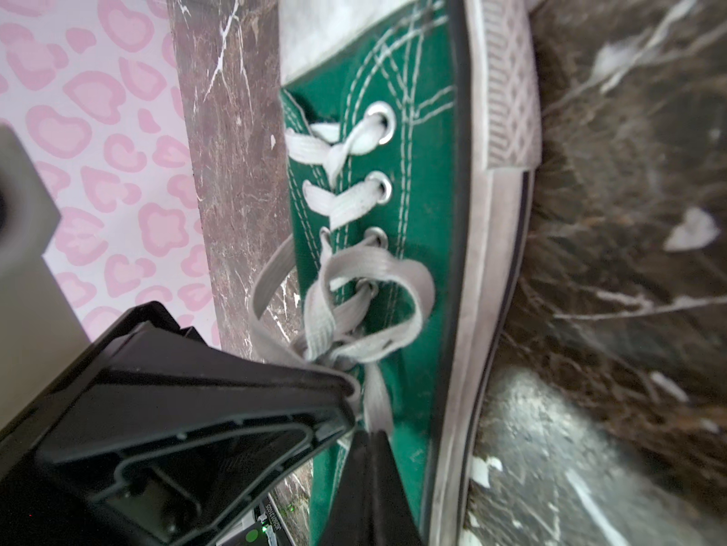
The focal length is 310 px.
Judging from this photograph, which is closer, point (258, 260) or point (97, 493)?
point (97, 493)

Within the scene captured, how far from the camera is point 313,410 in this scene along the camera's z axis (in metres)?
0.092

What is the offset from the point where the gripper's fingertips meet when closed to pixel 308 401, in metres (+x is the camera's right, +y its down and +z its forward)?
(-0.017, -0.015, -0.002)

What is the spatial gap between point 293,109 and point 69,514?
13.0 cm

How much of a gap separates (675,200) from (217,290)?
542mm

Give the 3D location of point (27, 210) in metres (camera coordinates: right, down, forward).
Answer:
(-0.087, -0.015, 0.081)

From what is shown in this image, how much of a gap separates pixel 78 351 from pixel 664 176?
18.9cm

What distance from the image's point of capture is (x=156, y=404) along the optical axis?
91mm

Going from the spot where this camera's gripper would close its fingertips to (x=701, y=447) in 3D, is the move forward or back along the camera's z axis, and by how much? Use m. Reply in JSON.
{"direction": "back", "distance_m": 0.029}

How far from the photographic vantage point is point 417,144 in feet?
0.257

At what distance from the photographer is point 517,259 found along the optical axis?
0.086 meters

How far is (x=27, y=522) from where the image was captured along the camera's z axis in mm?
77

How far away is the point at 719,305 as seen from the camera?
60mm

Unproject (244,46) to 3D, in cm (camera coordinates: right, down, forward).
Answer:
(-9.6, -16.9, 24.7)

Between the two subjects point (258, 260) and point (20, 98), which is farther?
point (20, 98)

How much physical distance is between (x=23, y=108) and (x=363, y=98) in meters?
0.652

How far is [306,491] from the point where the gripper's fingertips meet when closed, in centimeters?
25.8

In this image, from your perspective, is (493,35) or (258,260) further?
(258,260)

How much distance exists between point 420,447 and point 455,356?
3.4 centimetres

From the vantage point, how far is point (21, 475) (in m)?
0.077

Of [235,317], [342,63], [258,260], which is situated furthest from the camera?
[235,317]

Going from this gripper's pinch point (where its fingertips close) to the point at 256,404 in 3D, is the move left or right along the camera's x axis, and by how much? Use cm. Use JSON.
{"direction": "left", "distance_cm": 3.2}

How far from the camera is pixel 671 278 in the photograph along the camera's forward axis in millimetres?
66

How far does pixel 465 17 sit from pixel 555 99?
0.031 m

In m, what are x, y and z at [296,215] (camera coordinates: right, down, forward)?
(-0.027, -0.022, 0.126)

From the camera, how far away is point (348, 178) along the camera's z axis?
0.314 feet

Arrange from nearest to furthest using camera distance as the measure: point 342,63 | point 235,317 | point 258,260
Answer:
point 342,63 → point 258,260 → point 235,317
